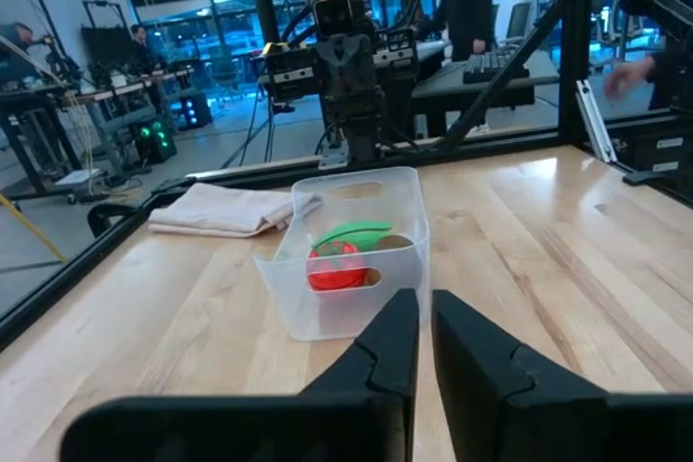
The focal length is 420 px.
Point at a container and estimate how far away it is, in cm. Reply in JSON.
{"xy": [342, 318], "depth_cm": 35.0}
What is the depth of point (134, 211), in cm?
66.0
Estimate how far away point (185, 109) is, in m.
4.450
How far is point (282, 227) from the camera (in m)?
0.568
